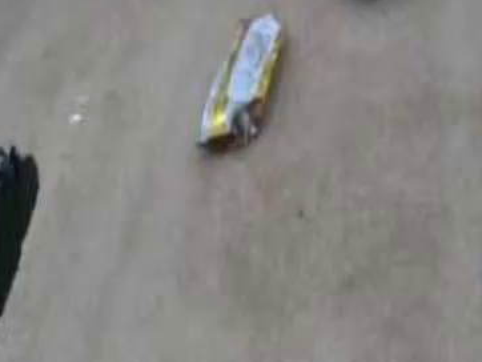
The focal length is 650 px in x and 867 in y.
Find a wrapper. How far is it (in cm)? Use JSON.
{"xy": [244, 80], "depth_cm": 71.1}
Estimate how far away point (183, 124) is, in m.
0.741
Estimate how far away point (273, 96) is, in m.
0.727
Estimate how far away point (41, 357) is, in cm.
59.7
